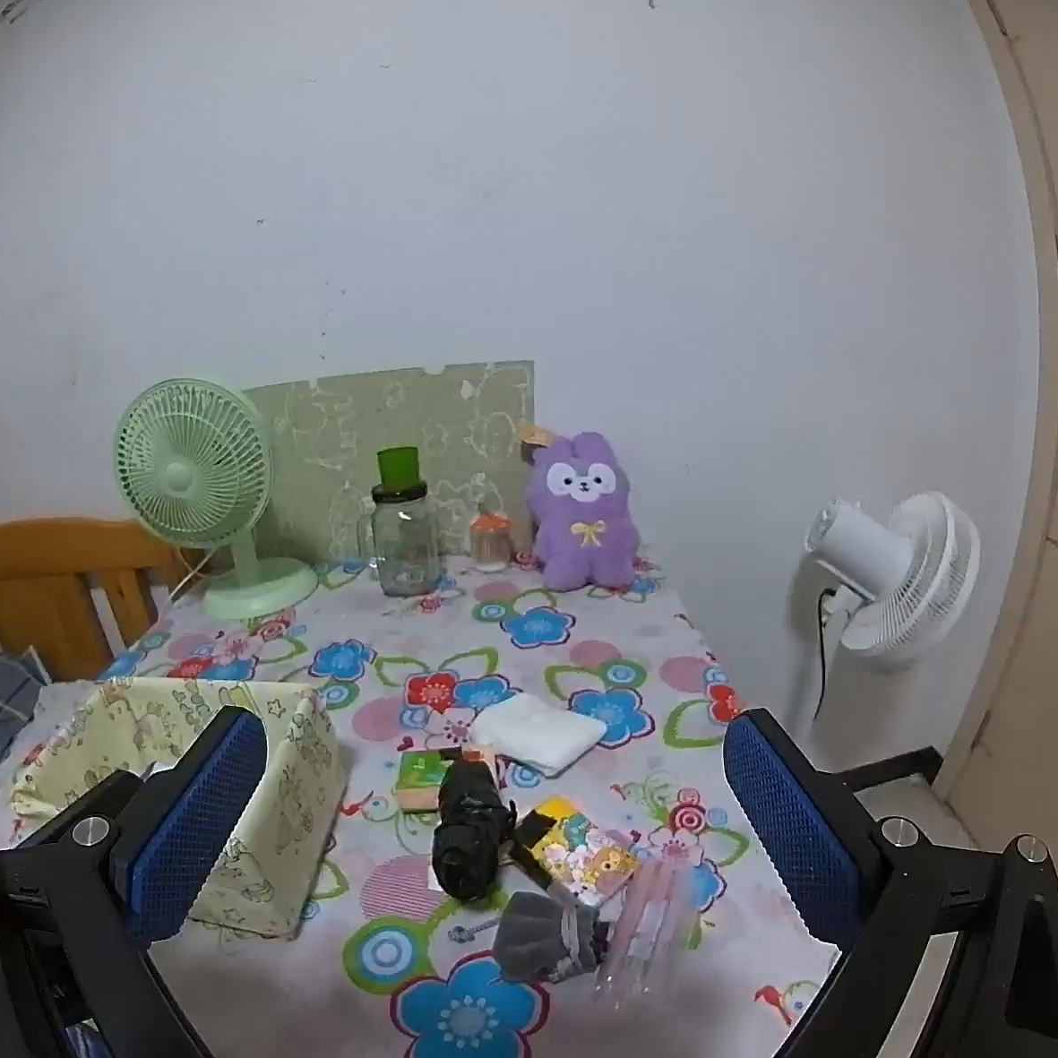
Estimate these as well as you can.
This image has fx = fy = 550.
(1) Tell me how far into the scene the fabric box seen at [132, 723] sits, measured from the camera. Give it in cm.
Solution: About 37.2 centimetres.
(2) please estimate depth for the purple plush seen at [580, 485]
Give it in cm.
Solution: It's about 70.5 centimetres away.
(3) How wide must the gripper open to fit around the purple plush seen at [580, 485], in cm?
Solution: Looks like 12.4 centimetres.
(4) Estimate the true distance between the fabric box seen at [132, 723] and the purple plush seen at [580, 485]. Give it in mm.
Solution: They're about 577 millimetres apart.
